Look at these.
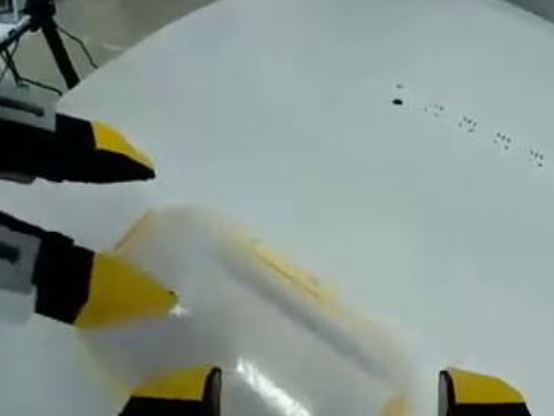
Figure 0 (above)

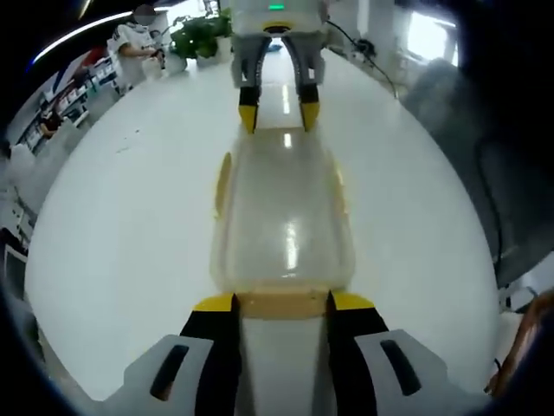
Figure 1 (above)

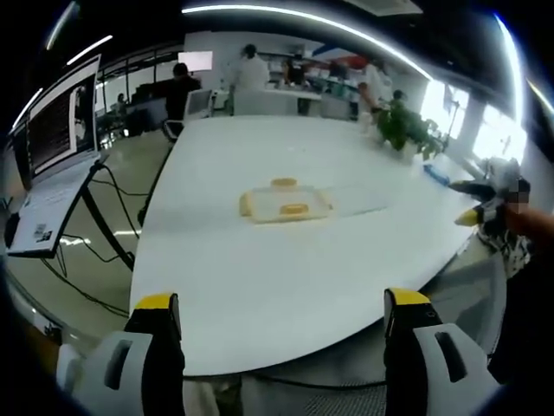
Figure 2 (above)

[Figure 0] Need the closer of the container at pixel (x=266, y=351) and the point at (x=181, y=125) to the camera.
the container at pixel (x=266, y=351)
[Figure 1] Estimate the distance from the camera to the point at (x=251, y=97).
17.4 centimetres
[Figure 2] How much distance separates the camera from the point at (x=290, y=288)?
26.3 centimetres
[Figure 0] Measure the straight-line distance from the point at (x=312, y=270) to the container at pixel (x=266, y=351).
6.9 centimetres
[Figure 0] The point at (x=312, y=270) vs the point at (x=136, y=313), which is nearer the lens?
the point at (x=136, y=313)
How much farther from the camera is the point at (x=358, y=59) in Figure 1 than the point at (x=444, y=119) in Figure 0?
248.3 centimetres
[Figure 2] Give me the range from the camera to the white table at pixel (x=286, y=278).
27.7 centimetres
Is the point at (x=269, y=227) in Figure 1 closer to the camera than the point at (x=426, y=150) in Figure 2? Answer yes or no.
yes
